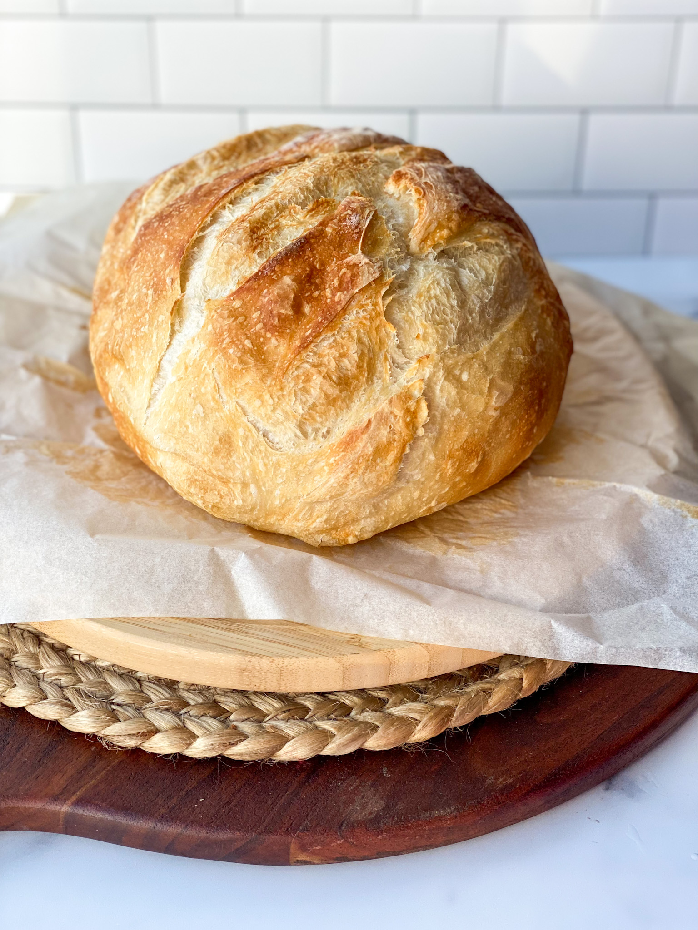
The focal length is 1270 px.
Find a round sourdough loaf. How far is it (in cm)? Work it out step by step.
Position in the image: (325, 330)
Opposite edges: (94, 300), (567, 363)
Apparent size = sqrt((567 - 94)**2 + (363 - 300)**2) = 477 px
Physical size ~ 20.0 cm
Depth = focal length * physical size / apparent size = 1270 * 20.0 / 477 = 53.2 cm
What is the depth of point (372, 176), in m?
0.561
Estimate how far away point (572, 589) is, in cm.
50.8
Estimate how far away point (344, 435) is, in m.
0.516
